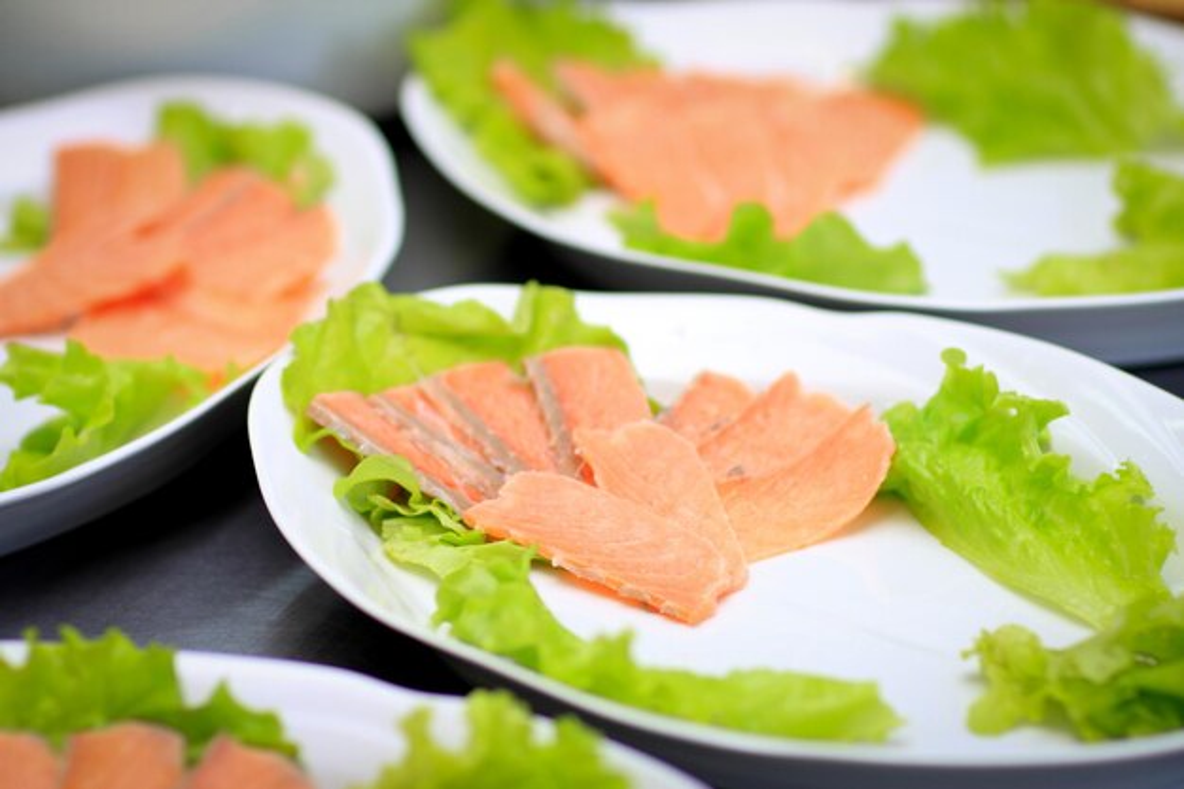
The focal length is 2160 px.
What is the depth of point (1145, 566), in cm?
56.5
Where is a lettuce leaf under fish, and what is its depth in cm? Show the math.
Pixel: (596, 663)
Opposite edges: (335, 492), (884, 738)
Size in pixels = sqrt((884 - 335)^2 + (738 - 492)^2) = 602 px
Real size: about 14.6 cm
Distance from the camera = focal length * real size / size in pixels = 2160 * 14.6 / 602 = 52.4 cm
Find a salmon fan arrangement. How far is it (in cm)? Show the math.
Pixel: (626, 466)
Opposite edges: (309, 415), (870, 500)
Size in pixels = sqrt((870 - 309)^2 + (500 - 415)^2) = 567 px
Real size: about 15.9 cm
Distance from the camera = focal length * real size / size in pixels = 2160 * 15.9 / 567 = 60.6 cm
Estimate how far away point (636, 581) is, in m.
0.568
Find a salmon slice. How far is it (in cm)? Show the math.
Pixel: (608, 542)
Opposite edges: (483, 502), (723, 591)
Size in pixels = sqrt((723 - 483)^2 + (591 - 502)^2) = 256 px
Real size: about 6.8 cm
Distance from the camera = focal length * real size / size in pixels = 2160 * 6.8 / 256 = 57.4 cm
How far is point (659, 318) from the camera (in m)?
0.675
